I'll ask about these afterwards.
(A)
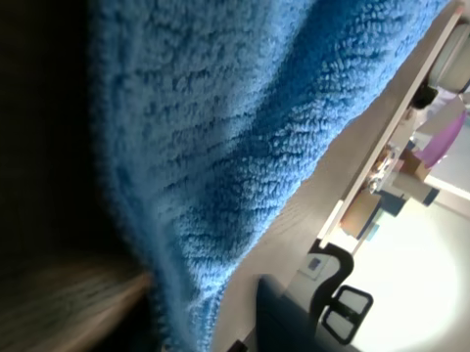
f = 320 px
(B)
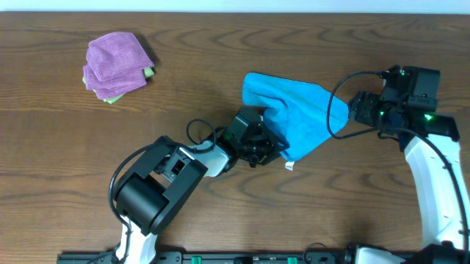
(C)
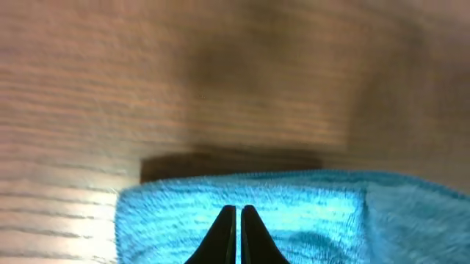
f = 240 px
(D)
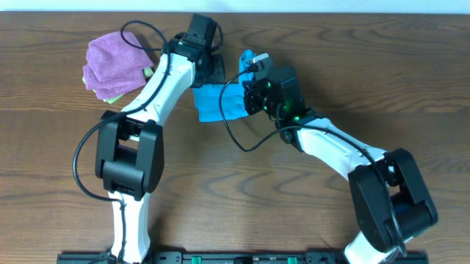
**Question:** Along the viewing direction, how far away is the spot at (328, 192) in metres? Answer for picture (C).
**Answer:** Roughly 0.161 m

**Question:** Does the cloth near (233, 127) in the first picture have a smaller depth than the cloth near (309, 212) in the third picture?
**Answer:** Yep

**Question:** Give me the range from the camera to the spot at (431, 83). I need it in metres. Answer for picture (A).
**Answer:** Roughly 1.032 m

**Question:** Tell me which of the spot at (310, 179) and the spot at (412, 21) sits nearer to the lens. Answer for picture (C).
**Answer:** The spot at (310, 179)

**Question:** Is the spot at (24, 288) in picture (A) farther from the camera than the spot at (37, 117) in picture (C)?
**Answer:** Nope

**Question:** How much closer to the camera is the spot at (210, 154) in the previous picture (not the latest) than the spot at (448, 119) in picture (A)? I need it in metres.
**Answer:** 0.869 m

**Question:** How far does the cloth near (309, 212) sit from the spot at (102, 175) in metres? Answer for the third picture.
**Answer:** Roughly 0.141 m

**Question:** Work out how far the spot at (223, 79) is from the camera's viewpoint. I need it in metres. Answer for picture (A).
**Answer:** Roughly 0.073 m

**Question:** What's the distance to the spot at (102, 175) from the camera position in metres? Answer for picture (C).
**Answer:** Roughly 0.155 m

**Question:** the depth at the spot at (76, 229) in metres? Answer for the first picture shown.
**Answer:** Roughly 0.063 m

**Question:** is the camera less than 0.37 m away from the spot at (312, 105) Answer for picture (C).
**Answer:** Yep

